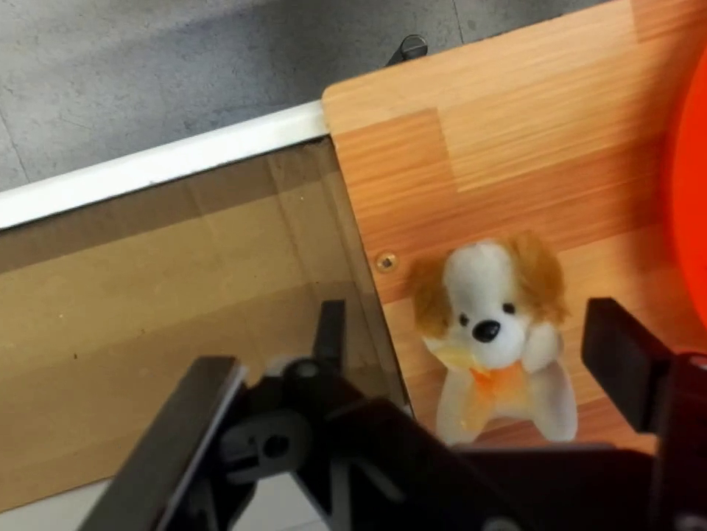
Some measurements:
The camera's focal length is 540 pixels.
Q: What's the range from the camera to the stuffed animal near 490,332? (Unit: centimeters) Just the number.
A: 14.9
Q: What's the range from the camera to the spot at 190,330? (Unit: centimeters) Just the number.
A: 29.1
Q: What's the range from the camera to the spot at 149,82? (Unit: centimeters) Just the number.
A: 71.9
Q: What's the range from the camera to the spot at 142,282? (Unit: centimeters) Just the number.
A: 28.3
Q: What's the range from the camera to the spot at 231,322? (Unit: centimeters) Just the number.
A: 29.0
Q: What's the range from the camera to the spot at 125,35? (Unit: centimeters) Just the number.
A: 70.6
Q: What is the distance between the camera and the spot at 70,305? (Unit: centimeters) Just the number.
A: 28.4
